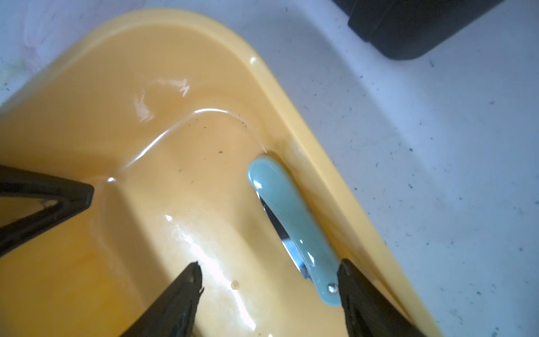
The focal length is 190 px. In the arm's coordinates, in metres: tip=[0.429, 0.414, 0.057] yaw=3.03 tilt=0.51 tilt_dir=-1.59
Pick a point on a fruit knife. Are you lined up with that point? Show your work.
Fruit knife: pixel (288, 222)
Going straight down, the gripper lands at: (270, 249)
Offset right in the image ≈ 0.012 m
Offset up in the image ≈ 0.020 m
Image right, in the arm's axes = (cos(yaw), sin(yaw)) = (cos(3.03), sin(3.03)) = (-0.994, 0.111)
Image up, in the arm's axes = (-sin(yaw), cos(yaw)) = (-0.111, -0.994)
Move = offset right · image right + offset up · image up = 0.012 · (-0.994, 0.111) + 0.020 · (-0.111, -0.994) = (-0.014, -0.019) m
Target = tip + move = (0.429, 0.414) + (-0.014, -0.019) = (0.415, 0.395) m
Length of the move = √((-0.014)² + (-0.019)²) = 0.024 m
Lined up (within 0.02 m)? 0.024 ≥ 0.02, so no
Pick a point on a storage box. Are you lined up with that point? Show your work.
Storage box: pixel (87, 73)
Going straight down, the gripper lands at: (270, 249)
Offset right in the image ≈ -0.071 m
Offset up in the image ≈ 0.084 m
Image right, in the arm's axes = (cos(yaw), sin(yaw)) = (cos(3.03), sin(3.03)) = (-0.994, 0.111)
Image up, in the arm's axes = (-sin(yaw), cos(yaw)) = (-0.111, -0.994)
Move = offset right · image right + offset up · image up = -0.071 · (-0.994, 0.111) + 0.084 · (-0.111, -0.994) = (0.061, -0.091) m
Target = tip + move = (0.429, 0.414) + (0.061, -0.091) = (0.490, 0.323) m
Length of the move = √(0.061² + (-0.091)²) = 0.110 m
Lined up (within 0.02 m)? 0.110 ≥ 0.02, so no
